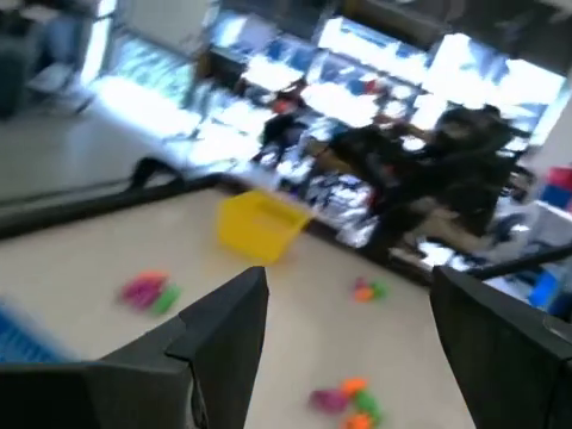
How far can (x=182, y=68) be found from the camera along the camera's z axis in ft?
11.842

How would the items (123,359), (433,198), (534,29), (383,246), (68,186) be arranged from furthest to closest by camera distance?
(534,29) > (68,186) > (383,246) > (433,198) > (123,359)

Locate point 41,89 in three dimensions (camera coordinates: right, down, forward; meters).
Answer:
(-2.061, -1.052, 3.400)

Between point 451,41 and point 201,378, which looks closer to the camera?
point 201,378

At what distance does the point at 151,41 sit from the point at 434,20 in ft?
8.316

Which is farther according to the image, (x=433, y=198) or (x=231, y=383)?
(x=433, y=198)

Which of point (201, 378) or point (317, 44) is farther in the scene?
point (317, 44)

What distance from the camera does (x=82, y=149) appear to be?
117.48 inches

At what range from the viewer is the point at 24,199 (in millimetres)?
2015

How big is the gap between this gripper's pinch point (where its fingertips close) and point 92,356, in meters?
0.291

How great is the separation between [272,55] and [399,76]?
1.100m

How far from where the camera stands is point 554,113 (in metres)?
2.849

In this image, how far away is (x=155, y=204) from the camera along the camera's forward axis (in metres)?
0.648

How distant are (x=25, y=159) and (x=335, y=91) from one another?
2.261 meters

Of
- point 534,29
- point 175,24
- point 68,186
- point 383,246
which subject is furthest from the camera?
point 175,24

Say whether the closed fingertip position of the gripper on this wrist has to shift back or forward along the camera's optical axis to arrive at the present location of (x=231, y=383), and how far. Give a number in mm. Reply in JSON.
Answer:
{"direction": "back", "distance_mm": 32}

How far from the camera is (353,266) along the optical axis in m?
0.708

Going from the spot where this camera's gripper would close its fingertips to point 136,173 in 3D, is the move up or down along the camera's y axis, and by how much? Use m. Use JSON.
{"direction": "up", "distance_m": 0.094}

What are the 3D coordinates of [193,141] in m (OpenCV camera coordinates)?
(-0.840, -0.673, 3.623)

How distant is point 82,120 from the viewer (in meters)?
3.610

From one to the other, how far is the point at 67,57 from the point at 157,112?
2.761 ft

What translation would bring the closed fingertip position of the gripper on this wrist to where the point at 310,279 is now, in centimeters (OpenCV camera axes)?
(2.0, 8.0, 48.4)

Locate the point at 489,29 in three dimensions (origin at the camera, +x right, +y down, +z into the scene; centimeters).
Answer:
(159.2, -145.3, 290.6)

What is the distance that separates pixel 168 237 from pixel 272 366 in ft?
0.852

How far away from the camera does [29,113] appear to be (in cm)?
325.2

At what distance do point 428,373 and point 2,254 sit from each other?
1.600 feet

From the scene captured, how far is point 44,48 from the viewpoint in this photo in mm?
3302
